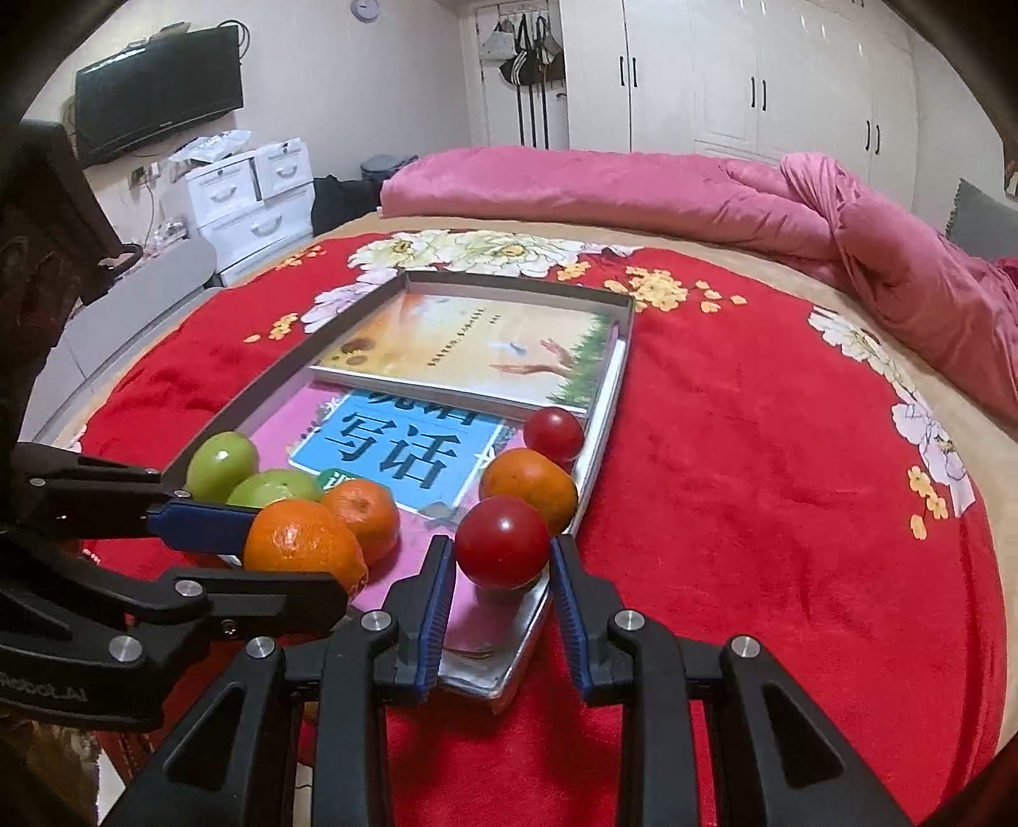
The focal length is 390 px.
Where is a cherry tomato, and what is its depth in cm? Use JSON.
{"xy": [503, 544], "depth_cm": 10.8}
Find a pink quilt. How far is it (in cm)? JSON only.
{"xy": [609, 185], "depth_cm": 55.0}
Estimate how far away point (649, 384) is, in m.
0.245
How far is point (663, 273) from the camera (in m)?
0.363
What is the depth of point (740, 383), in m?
0.233
